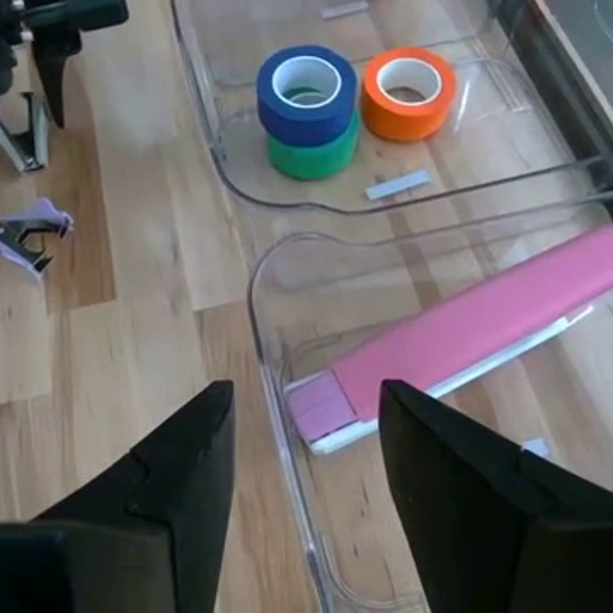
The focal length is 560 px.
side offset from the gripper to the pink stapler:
Right: 8.5 cm.
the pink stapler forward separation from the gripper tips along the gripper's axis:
13.5 cm.
